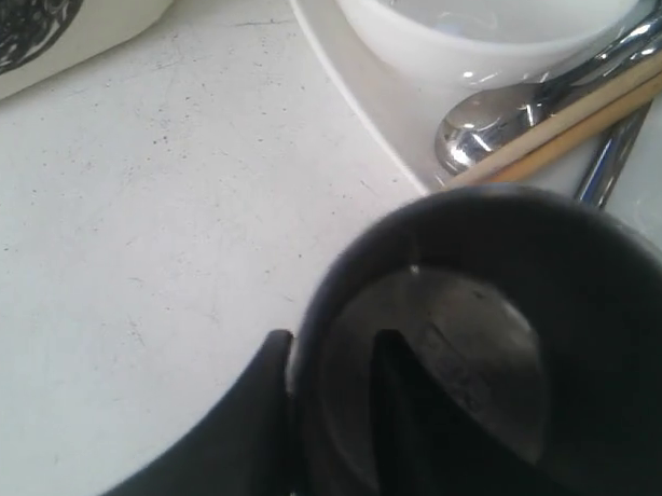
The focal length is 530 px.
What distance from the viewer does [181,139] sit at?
0.689 ft

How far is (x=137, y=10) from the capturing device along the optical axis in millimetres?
212

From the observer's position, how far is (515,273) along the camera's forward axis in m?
0.13

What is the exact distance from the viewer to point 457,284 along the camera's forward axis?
138 millimetres

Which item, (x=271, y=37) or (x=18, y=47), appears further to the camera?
(x=271, y=37)

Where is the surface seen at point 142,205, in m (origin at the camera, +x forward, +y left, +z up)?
(0.198, 0.070, 0.016)

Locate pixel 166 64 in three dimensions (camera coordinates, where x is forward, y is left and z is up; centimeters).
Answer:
(22.4, 7.0, 7.8)

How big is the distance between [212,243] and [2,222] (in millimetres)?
76

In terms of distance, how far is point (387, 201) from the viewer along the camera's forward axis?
8.00 inches

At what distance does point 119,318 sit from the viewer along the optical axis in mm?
181

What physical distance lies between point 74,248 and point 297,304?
0.08m

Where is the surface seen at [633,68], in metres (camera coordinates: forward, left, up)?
(0.215, -0.122, 0.073)

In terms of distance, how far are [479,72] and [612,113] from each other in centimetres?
6.5

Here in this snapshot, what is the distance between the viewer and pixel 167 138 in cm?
21.0

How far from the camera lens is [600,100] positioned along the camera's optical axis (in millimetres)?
203

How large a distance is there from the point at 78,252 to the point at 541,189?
0.561 ft

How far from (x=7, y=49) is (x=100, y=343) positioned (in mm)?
109

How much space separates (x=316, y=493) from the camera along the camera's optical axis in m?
0.10

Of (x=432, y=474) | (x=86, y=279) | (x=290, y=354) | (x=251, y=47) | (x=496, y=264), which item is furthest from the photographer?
(x=251, y=47)

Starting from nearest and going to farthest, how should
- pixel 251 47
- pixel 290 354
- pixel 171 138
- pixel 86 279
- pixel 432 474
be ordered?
pixel 432 474 < pixel 290 354 < pixel 86 279 < pixel 171 138 < pixel 251 47

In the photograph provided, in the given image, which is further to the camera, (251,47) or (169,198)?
(251,47)

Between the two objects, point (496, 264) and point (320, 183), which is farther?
point (320, 183)

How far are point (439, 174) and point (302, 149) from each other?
55mm
